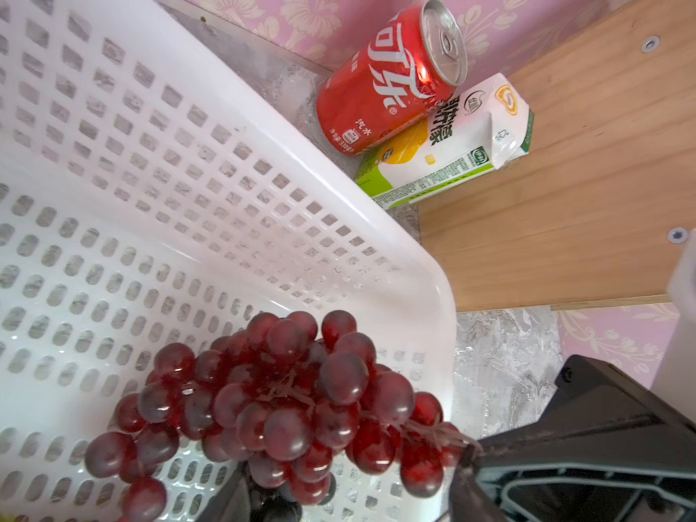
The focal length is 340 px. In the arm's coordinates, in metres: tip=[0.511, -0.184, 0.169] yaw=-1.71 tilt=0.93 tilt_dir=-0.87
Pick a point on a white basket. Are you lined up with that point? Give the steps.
White basket: at (104, 206)
Spot straight below the gripper: (290, 463)
Gap right in the image ≈ -0.053 m
Gap up in the image ≈ 0.112 m
Image right, in the arm's axes = (cos(yaw), sin(yaw)) = (cos(-1.71), sin(-1.71)) = (-0.139, -0.990)
Image up, in the arm's axes = (-sin(yaw), cos(yaw)) = (0.990, -0.139)
Move = gap right · image right + gap up · image up = -0.053 · (-0.139, -0.990) + 0.112 · (0.990, -0.139) = (0.118, 0.037) m
New position = tip + move = (0.511, -0.184) + (0.118, 0.037) = (0.629, -0.147) m
Distance to move = √(0.118² + 0.037²) = 0.124 m
Lined up (within 0.02 m)? 0.124 ≥ 0.02, so no
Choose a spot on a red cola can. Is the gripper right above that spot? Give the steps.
Red cola can: at (402, 76)
Spot straight below the gripper: (290, 463)
Gap right in the image ≈ 0.093 m
Gap up in the image ≈ 0.212 m
Image right, in the arm's axes = (cos(yaw), sin(yaw)) = (cos(-1.71), sin(-1.71)) = (-0.139, -0.990)
Image up, in the arm's axes = (-sin(yaw), cos(yaw)) = (0.990, -0.139)
Move = gap right · image right + gap up · image up = 0.093 · (-0.139, -0.990) + 0.212 · (0.990, -0.139) = (0.197, -0.122) m
New position = tip + move = (0.511, -0.184) + (0.197, -0.122) = (0.708, -0.306) m
Distance to move = √(0.197² + (-0.122)²) = 0.232 m
Lined up (within 0.02 m)? 0.232 ≥ 0.02, so no
